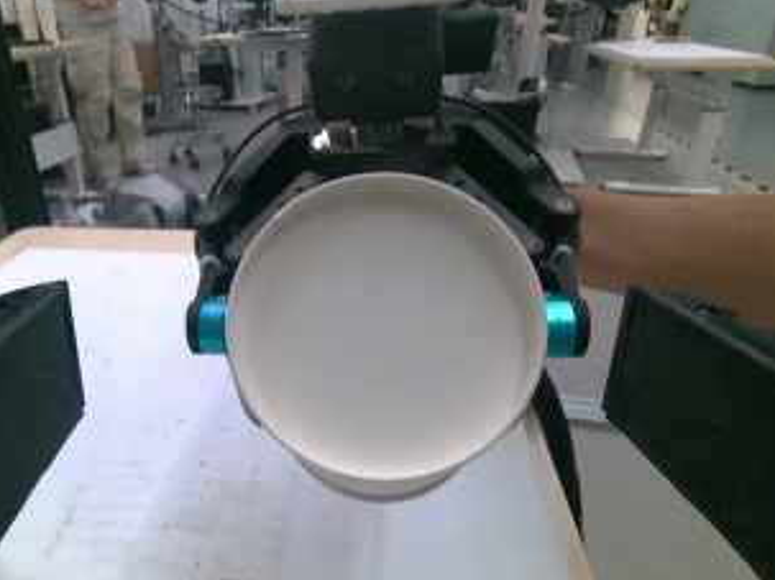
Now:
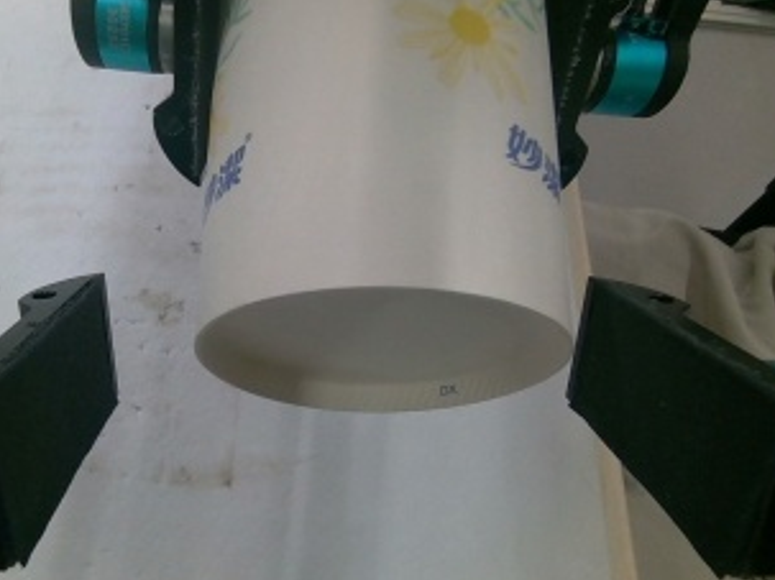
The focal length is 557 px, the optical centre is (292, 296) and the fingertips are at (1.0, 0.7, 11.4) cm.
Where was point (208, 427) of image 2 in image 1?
out of view
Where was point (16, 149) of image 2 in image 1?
[91, 488]
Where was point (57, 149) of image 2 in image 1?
[123, 491]
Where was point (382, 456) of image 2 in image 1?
out of view
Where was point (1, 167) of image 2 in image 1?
[74, 502]
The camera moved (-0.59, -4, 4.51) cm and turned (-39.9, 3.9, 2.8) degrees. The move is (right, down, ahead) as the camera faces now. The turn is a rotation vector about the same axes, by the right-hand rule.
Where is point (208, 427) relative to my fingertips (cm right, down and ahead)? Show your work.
In image 1: out of view, so can't triangulate
Depth ≈ 21.6 cm
Right of the camera = (x − centre x) × depth / focal length = (208 − 292) × 21.6 / 557 = -3.3 cm
Down from the camera = (y − centre y) × depth / focal length = (427 − 296) × 21.6 / 557 = 5.1 cm
Offset = (right, down, depth) − fingertips = (-3.3, 5.1, 21.6) − (1.0, 0.7, 11.4) = (-4.3, 4.4, 10.2) cm
Between the fingers? no
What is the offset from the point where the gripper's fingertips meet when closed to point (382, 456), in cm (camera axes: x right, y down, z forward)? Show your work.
In image 1: out of view, so can't triangulate
Depth ≈ 21.2 cm
Right of the camera = (x − centre x) × depth / focal length = (382 − 292) × 21.2 / 557 = 3.4 cm
Down from the camera = (y − centre y) × depth / focal length = (456 − 296) × 21.2 / 557 = 6.1 cm
Offset = (right, down, depth) − fingertips = (3.4, 6.1, 21.2) − (1.0, 0.7, 11.4) = (2.4, 5.4, 9.8) cm
Between the fingers? no
